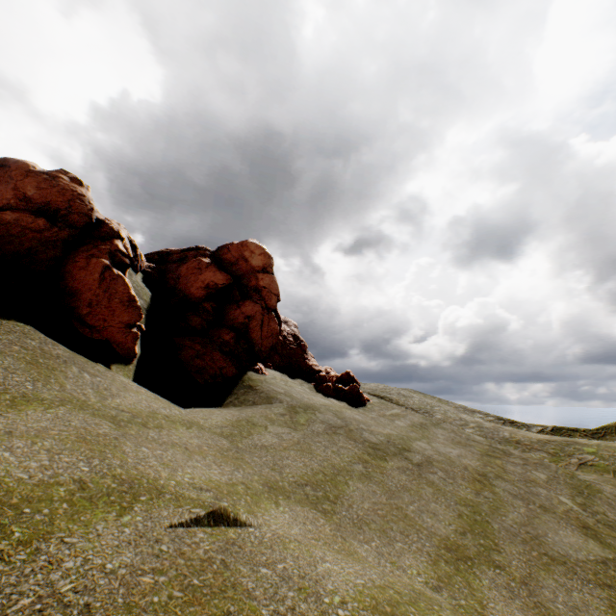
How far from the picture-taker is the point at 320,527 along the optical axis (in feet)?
19.4

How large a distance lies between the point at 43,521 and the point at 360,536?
5526 mm

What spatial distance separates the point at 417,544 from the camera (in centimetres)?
684

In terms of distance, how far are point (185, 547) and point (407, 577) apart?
4.31 metres

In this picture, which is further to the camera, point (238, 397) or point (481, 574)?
point (238, 397)

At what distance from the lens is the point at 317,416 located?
12.6 m

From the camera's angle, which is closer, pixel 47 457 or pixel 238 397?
pixel 47 457

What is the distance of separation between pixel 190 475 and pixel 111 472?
1.42 meters

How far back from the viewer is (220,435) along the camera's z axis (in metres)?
8.63

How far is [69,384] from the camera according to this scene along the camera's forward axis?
7043 mm

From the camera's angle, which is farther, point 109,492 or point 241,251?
point 241,251

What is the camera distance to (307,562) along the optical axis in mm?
4281

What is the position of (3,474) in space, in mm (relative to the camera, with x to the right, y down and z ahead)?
(-3591, 1957, 3631)

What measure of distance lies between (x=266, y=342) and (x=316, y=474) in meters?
11.4

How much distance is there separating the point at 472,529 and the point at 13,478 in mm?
9993

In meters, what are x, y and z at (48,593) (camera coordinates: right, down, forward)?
(-2.20, 2.42, 2.61)

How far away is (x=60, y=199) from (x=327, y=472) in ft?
38.3

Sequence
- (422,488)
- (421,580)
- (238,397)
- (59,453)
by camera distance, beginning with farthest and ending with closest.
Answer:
(238,397) > (422,488) > (421,580) > (59,453)

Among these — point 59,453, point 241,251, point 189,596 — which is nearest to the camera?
point 189,596

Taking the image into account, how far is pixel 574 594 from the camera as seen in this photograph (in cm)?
702

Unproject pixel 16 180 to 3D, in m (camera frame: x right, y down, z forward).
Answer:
(-8.77, -3.84, 9.27)

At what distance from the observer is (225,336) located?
1645cm

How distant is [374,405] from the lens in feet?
58.4
